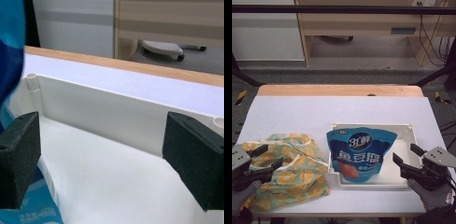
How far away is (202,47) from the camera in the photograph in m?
2.169

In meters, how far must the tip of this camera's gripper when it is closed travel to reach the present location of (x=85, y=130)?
0.227

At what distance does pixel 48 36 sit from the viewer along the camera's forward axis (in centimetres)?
172.5

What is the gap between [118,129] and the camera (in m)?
0.308

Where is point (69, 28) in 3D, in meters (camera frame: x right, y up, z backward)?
(-0.346, 0.680, -1.613)

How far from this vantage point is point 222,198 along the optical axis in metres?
0.081

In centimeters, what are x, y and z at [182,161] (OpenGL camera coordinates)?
(3.1, -2.3, -9.7)

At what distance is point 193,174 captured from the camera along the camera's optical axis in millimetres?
89

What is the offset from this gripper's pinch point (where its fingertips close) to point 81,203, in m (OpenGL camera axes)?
(-0.029, -0.102, -0.124)

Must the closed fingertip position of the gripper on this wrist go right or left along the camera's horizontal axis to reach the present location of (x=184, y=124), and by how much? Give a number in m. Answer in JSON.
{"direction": "right", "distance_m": 0.039}

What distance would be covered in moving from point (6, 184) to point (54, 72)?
462mm

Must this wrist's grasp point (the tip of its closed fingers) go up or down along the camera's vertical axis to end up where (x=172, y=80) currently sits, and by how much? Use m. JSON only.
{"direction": "up", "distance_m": 0.075}

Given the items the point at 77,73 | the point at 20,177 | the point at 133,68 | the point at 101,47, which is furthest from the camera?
the point at 101,47

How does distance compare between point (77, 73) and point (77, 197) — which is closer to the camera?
point (77, 197)

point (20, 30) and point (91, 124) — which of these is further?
point (91, 124)

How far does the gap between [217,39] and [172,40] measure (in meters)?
0.259

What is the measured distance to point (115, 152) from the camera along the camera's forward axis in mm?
300

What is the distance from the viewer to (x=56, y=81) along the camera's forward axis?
0.312 m

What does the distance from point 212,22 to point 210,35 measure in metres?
0.077

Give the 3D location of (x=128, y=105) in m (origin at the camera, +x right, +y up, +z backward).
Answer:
(0.021, 0.008, -0.282)

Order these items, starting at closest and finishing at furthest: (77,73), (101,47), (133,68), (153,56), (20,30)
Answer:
(20,30) < (77,73) < (133,68) < (101,47) < (153,56)

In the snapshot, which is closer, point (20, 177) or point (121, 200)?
point (20, 177)

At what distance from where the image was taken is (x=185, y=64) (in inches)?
74.38

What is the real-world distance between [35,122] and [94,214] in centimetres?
17.0

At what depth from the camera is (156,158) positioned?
295mm

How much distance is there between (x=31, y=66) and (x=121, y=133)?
353 millimetres

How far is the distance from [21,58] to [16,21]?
0.020m
